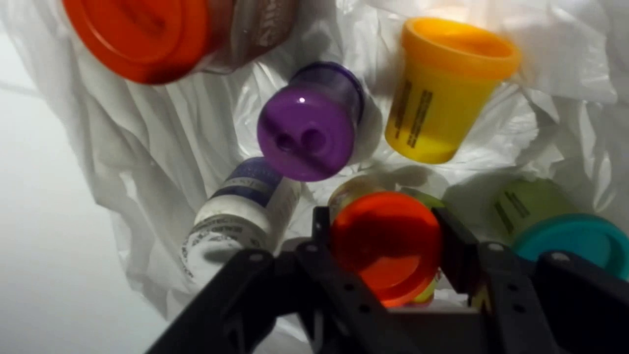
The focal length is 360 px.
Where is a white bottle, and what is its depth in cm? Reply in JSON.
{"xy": [241, 211], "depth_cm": 17.8}
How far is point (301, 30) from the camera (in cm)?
19.1
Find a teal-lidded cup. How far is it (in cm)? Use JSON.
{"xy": [550, 223], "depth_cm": 16.4}
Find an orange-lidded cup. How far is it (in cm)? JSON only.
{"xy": [442, 93], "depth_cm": 14.8}
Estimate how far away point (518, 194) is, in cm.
19.2
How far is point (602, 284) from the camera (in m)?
0.104
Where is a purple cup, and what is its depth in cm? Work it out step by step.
Location: (311, 126)
Endpoints: (281, 88), (350, 159)
Size in pixels = sqrt((350 - 281)**2 + (159 - 88)**2) = 99 px
Physical size ~ 4.4 cm
Depth = focal length * physical size / size in pixels = 360 * 4.4 / 99 = 16.0 cm
